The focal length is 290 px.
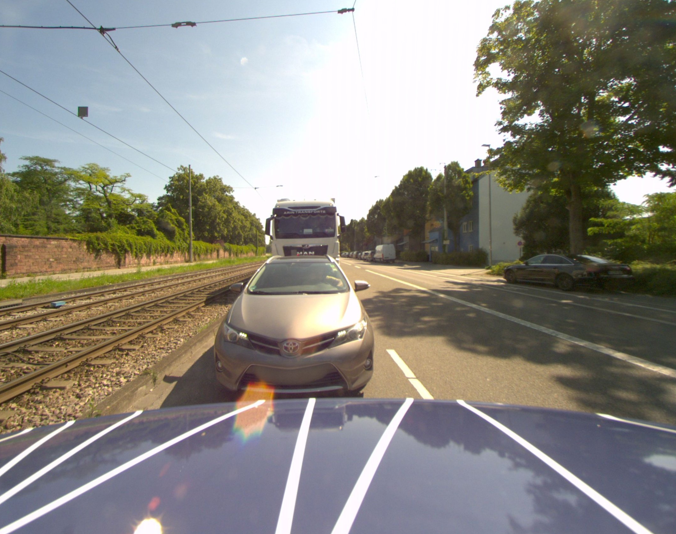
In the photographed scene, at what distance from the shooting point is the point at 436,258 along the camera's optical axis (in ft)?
111

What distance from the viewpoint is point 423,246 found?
47.8m

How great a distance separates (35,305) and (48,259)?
362 inches

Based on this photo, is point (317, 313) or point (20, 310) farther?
point (20, 310)

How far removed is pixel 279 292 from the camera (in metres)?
4.91

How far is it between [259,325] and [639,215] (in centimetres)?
2250

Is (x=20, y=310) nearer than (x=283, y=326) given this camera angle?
No

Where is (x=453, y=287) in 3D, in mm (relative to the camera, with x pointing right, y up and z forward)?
(4972, -867, 13171)

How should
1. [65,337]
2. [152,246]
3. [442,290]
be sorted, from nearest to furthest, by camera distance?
[65,337], [442,290], [152,246]

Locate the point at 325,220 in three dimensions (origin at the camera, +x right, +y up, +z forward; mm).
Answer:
(-515, 1681, 10346)

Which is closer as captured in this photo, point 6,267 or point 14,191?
point 6,267

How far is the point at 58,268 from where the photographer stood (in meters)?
15.0

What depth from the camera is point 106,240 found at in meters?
18.3

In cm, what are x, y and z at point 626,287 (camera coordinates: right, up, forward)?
(995, -69, 1107)

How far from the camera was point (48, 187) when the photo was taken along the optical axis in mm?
47469

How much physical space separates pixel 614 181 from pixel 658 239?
5020 mm

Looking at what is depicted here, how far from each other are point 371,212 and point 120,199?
1792 inches

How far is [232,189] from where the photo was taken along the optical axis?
60.9 metres

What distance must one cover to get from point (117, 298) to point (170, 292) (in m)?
1.94

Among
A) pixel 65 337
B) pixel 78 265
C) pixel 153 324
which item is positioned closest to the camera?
pixel 65 337

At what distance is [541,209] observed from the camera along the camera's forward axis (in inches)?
826

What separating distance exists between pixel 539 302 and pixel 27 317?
14784mm

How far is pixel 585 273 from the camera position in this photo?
11.3 meters
